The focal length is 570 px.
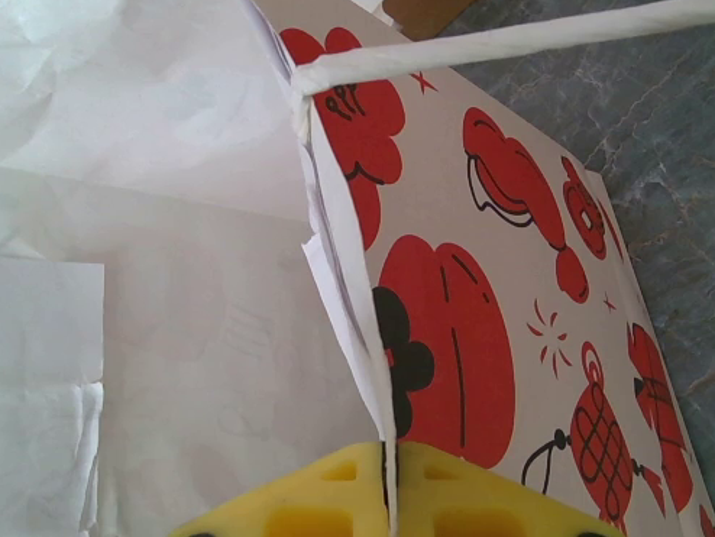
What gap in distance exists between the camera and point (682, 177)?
26.4 centimetres

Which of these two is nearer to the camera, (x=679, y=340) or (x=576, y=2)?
(x=679, y=340)

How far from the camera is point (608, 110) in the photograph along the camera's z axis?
290 mm

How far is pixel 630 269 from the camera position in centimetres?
26.3

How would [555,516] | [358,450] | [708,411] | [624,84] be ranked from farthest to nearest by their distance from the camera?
[624,84]
[708,411]
[358,450]
[555,516]

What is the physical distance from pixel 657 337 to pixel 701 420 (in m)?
0.042

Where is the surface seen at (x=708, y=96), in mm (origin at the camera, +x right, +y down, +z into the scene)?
(169, -83, 258)

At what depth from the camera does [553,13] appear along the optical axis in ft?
1.029

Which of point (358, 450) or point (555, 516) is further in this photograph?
point (358, 450)

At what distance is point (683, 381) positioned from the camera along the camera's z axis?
0.850ft

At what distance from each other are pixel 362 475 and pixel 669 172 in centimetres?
25.5

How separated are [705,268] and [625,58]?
0.116m

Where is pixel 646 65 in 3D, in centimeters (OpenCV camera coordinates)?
(14.8, -10.4, 27.8)

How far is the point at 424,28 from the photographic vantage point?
356 mm

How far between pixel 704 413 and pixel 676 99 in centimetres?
15.2

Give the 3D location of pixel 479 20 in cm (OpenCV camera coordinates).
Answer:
(7.7, -15.5, 34.6)

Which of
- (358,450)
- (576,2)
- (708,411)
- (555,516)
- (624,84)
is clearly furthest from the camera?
(576,2)

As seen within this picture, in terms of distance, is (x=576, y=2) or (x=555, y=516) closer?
(x=555, y=516)

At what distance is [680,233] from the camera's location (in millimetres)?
263

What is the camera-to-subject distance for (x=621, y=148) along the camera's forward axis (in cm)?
28.4

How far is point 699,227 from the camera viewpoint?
25.8 centimetres

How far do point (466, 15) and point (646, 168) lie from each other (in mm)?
155
